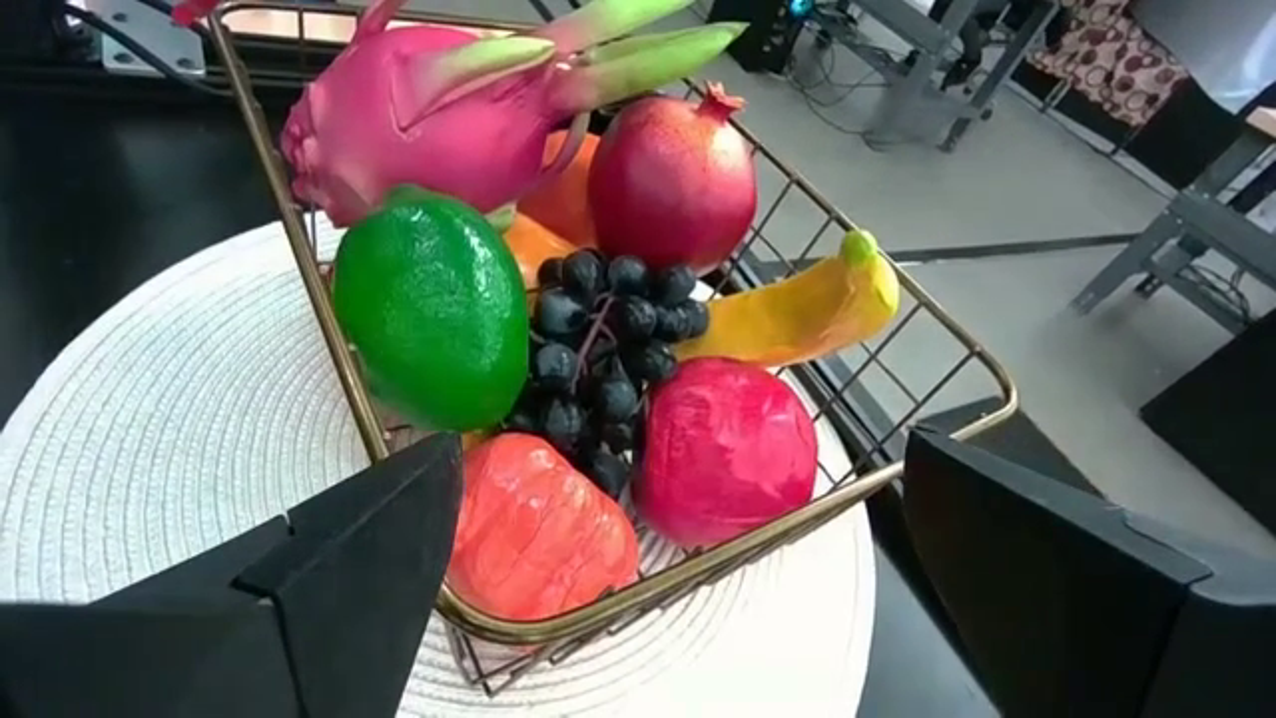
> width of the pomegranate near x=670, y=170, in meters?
Roughly 0.071 m.
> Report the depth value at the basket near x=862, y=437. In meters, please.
The basket near x=862, y=437 sits about 0.356 m away.
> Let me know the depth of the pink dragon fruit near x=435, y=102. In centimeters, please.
Somewhere near 23.3 cm.
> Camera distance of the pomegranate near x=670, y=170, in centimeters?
Maybe 26.4 cm.
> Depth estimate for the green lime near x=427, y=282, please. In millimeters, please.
The green lime near x=427, y=282 sits about 200 mm away.
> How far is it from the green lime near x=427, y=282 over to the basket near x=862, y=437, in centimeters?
Close to 25.5 cm.
